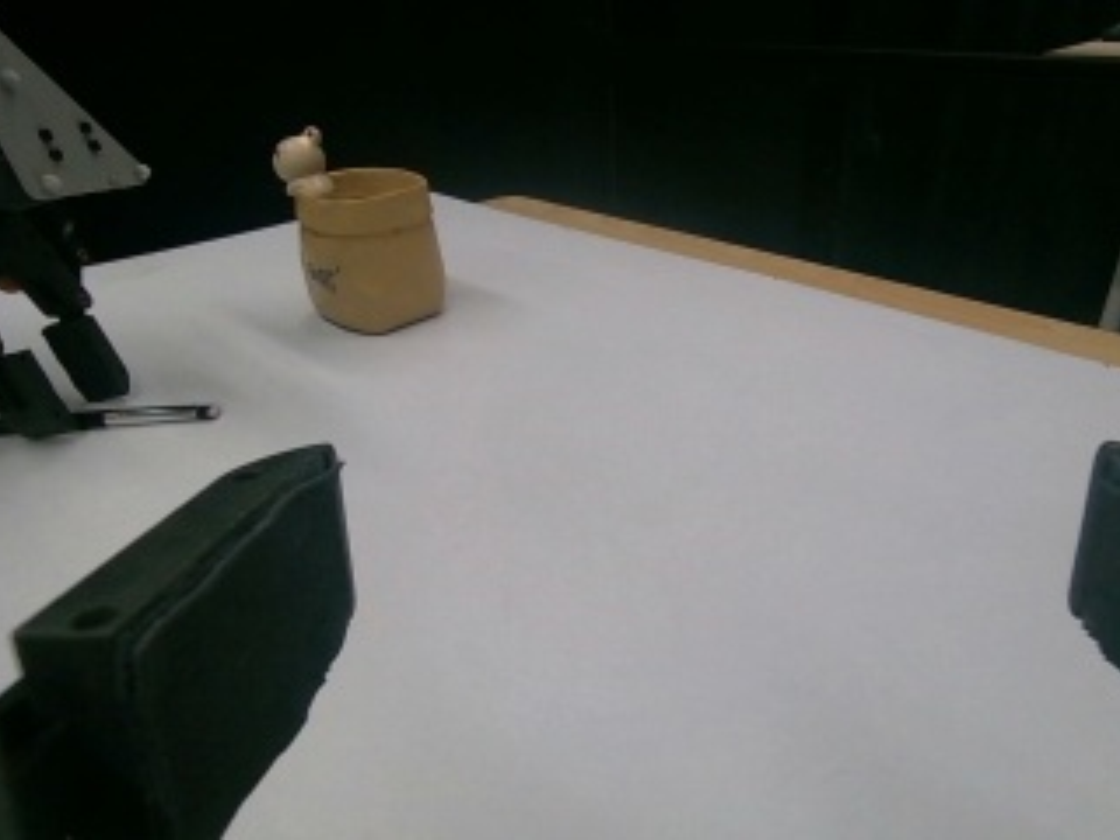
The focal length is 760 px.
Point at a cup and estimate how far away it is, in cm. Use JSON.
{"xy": [369, 243], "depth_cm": 40.7}
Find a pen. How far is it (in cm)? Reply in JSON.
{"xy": [103, 418], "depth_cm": 34.5}
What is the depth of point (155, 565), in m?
0.065
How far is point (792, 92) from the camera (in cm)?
148.1
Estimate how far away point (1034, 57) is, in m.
1.033
